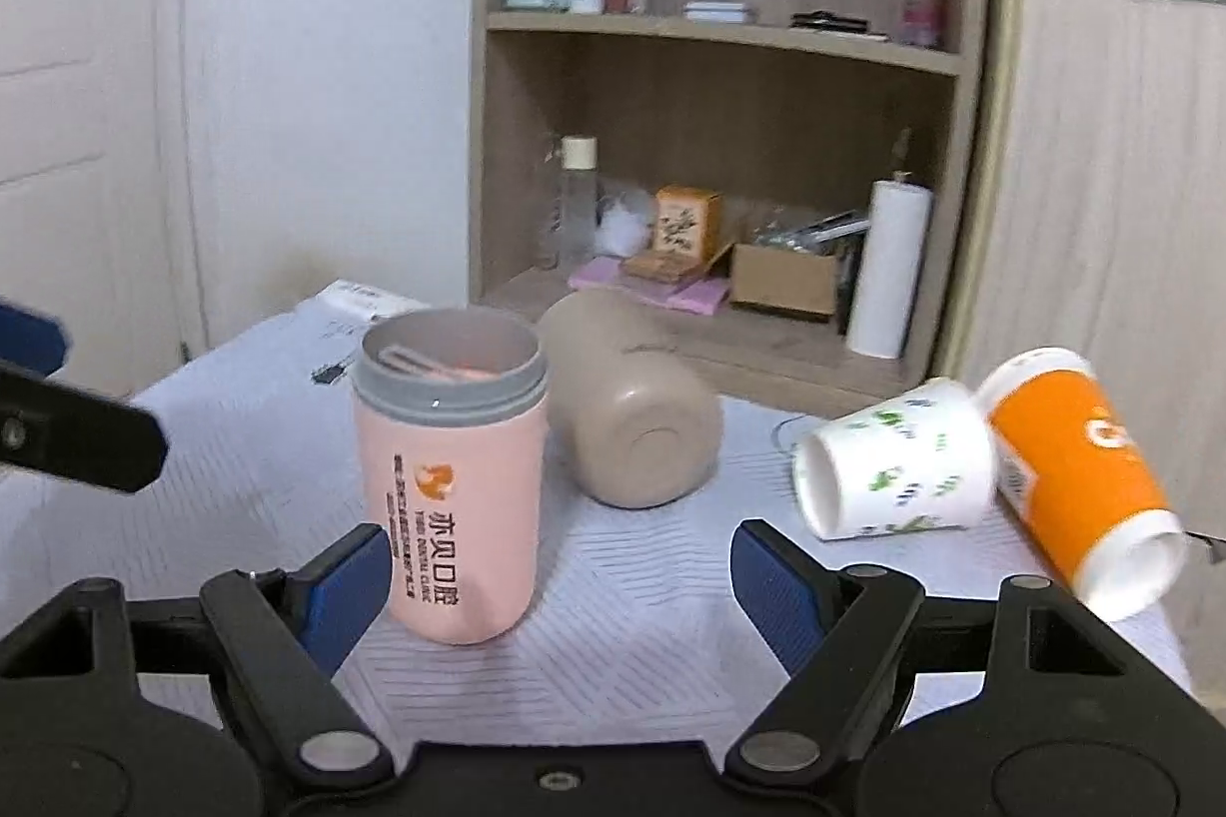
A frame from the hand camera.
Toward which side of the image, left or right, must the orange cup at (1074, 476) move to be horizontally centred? left
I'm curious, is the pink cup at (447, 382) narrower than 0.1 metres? Yes.
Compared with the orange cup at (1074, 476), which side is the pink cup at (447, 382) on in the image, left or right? left
